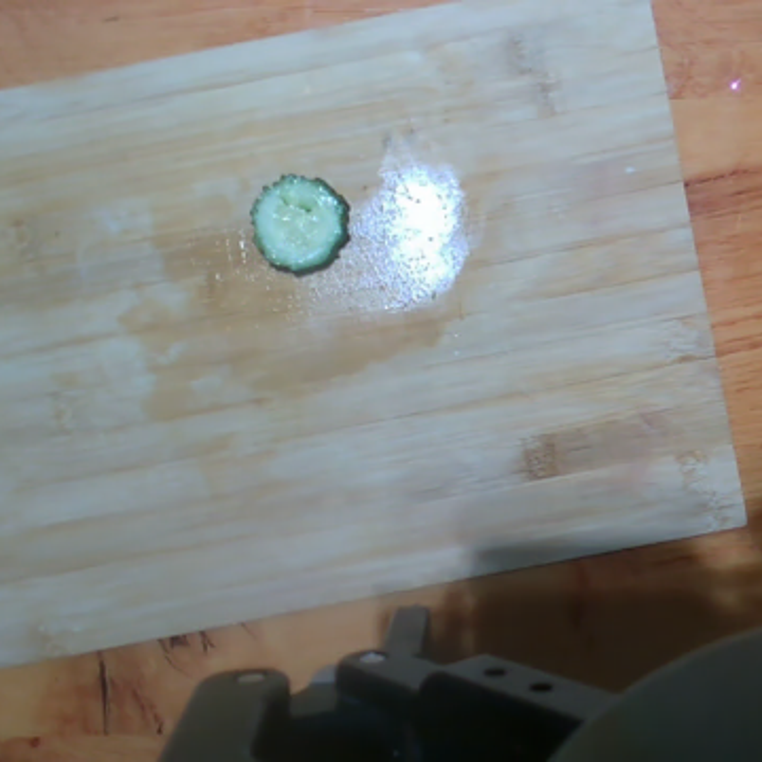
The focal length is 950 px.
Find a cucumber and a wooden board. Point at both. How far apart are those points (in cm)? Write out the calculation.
Cucumber: at (299, 212), depth ≈ 39.4 cm
Wooden board: at (263, 441), depth ≈ 41.1 cm
Gap across the image ≈ 9.7 cm
Depth gap = 41.1 − 39.4 = 1.7 cm
Total distance = √(gap across the image² + depth gap²) = √(9.7² + 1.7²) = 9.8 cm
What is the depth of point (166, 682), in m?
0.428
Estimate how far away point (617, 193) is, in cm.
40.8
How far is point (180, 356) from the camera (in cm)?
41.0
